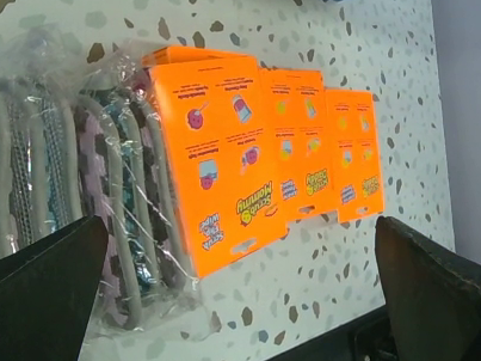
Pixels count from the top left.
Cropping steadily from the left border, which object starts losing pixels first: the bright-orange rectangular packet seen at [295, 93] or the orange packet seen at [213, 111]?
A. the orange packet
B. the bright-orange rectangular packet
A
Explaining to a person looking back at the camera: is the orange packet seen at [213, 111] on their left or right relative to the bright-orange rectangular packet seen at [295, 93]?
A. left
B. right
B
